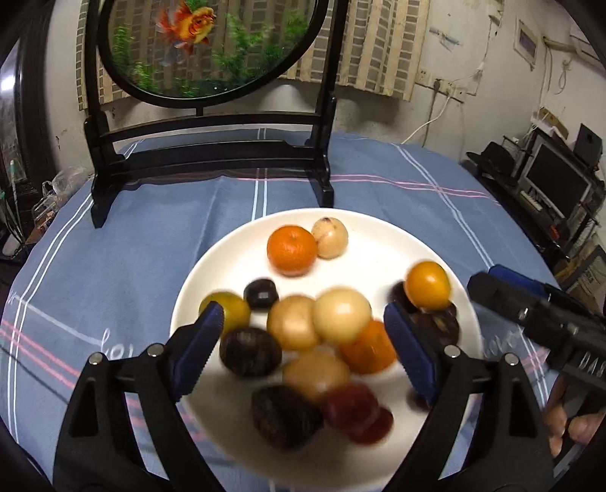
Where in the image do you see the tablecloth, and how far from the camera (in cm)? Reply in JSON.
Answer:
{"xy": [114, 265], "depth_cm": 19.3}

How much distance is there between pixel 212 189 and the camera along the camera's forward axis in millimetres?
306

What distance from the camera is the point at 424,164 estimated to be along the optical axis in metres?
0.435

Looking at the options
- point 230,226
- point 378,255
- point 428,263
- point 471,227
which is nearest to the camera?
point 428,263

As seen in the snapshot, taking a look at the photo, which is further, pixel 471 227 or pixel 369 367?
pixel 471 227

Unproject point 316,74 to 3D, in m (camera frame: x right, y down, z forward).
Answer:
(0.049, -0.596, 0.686)

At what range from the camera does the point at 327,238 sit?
0.224 m

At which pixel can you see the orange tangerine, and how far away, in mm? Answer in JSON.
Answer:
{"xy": [292, 250], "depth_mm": 198}

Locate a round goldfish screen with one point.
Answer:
(205, 42)

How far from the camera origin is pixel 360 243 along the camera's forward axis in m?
0.244

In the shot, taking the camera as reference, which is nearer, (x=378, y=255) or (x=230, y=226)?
(x=378, y=255)

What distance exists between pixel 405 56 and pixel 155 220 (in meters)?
0.948

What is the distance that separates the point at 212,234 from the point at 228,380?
0.158m

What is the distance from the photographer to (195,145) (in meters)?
0.285

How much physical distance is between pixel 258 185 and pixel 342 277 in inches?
7.59

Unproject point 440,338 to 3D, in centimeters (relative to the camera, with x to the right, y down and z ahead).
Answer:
(9.8, 7.1, 13.4)

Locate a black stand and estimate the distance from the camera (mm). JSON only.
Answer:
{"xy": [212, 151], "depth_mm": 296}

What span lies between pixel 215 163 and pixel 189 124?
0.234ft

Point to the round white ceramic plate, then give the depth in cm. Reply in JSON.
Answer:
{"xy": [383, 242], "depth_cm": 24.1}

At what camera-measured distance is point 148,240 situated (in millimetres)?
226

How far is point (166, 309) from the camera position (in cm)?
17.4

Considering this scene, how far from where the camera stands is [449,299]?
0.152 metres
